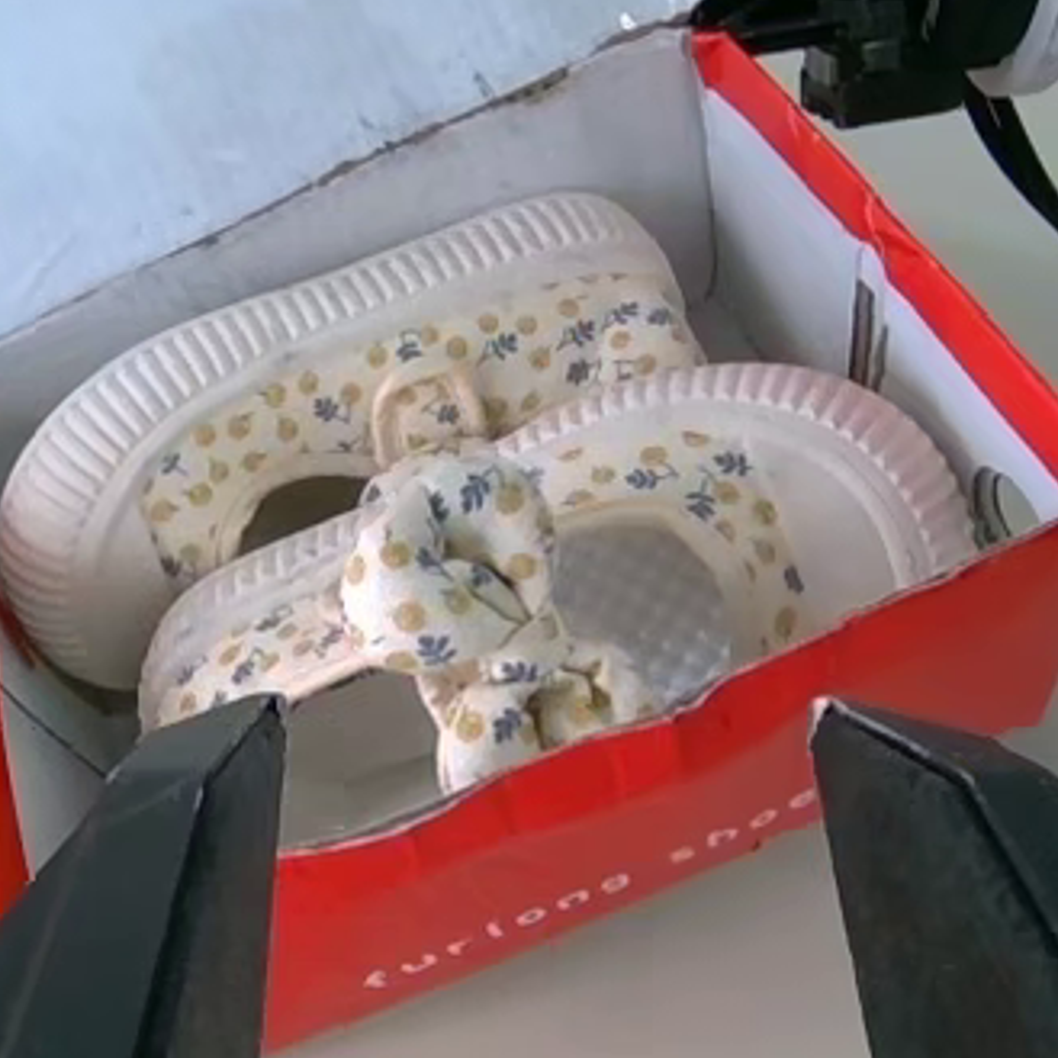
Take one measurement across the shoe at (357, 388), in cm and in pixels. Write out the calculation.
True size: about 15.5 cm
Opposite edges: (8, 587), (640, 228)
Size in pixels = sqrt((640 - 8)^2 + (587 - 228)^2) = 727 px
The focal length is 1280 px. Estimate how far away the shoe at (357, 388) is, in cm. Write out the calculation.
Distance = focal length * true size / size in pixels = 1280 * 15.5 / 727 = 27.3 cm
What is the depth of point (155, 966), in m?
0.064
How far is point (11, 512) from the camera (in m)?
0.258
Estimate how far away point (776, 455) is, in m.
0.235
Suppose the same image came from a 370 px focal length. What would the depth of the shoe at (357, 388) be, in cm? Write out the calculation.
Distance = focal length * true size / size in pixels = 370 * 15.5 / 727 = 7.9 cm
